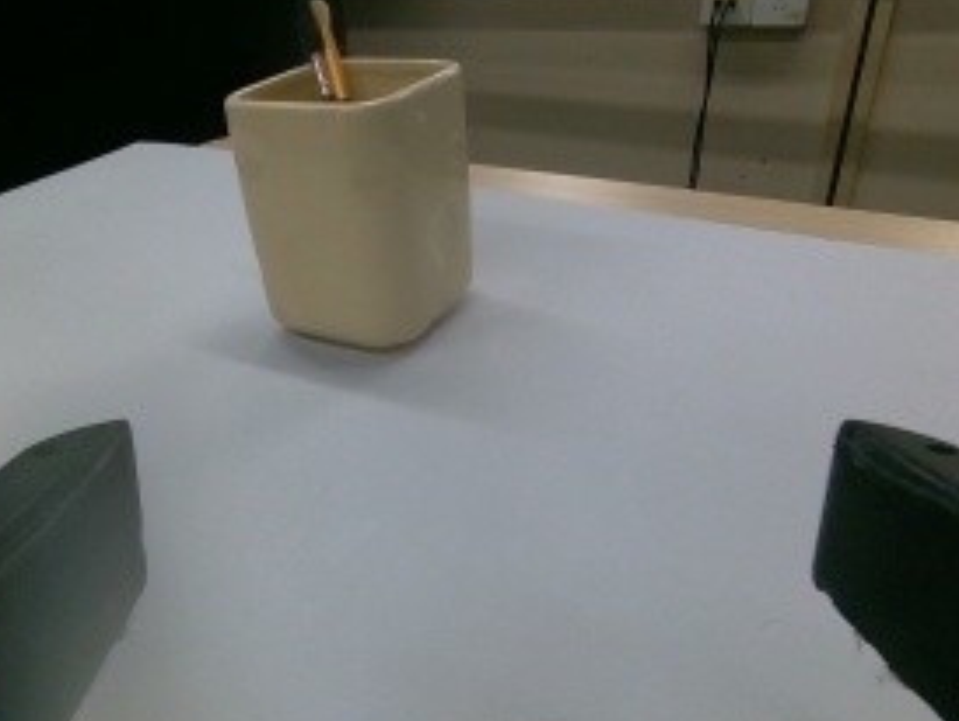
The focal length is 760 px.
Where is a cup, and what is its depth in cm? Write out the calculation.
Pixel: (355, 201)
Edge pixels: (344, 103), (356, 344)
Span in the image = sqrt((356 - 344)^2 + (344 - 103)^2) = 241 px
Actual span ≈ 10.3 cm
Distance = focal length * actual span / span in the image = 760 * 10.3 / 241 = 32.5 cm
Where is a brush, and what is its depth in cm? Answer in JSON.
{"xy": [327, 50], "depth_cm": 35.0}
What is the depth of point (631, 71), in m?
1.445
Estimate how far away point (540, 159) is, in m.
1.631
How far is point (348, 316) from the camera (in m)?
0.334
